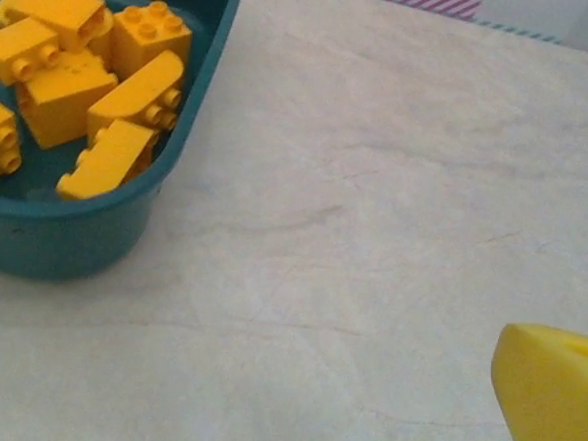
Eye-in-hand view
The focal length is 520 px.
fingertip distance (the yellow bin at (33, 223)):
10 cm.
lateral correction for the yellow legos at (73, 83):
Left.
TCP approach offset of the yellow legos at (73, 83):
17 cm.
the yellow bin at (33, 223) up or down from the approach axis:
Down.
